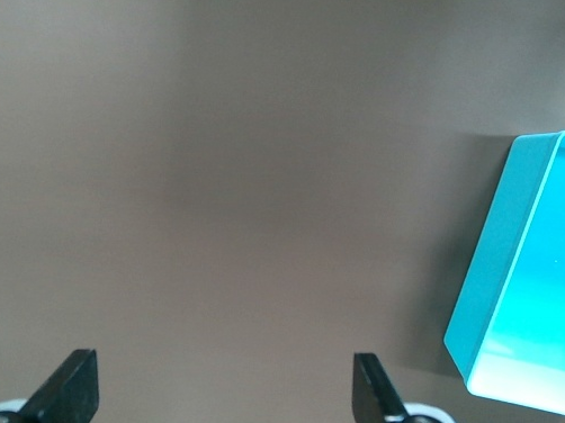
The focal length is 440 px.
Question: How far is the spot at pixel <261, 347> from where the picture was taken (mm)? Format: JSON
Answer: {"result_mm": 615}

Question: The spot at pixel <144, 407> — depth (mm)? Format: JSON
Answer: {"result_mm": 632}

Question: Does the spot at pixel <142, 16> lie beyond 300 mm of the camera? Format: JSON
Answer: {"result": true}

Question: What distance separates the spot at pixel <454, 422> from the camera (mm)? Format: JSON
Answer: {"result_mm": 653}

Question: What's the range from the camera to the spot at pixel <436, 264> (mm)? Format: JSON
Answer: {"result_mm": 596}

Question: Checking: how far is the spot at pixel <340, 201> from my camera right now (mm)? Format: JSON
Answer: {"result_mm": 571}

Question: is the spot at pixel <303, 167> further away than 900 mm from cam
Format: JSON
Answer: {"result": false}

